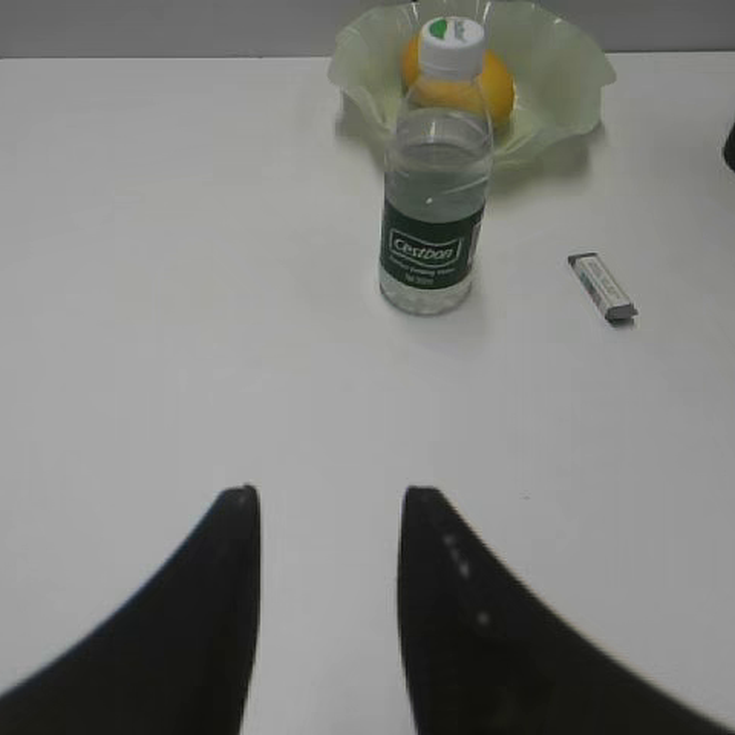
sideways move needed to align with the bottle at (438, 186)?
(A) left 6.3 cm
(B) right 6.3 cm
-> B
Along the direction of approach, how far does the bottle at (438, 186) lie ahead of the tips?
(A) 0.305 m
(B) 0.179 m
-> A
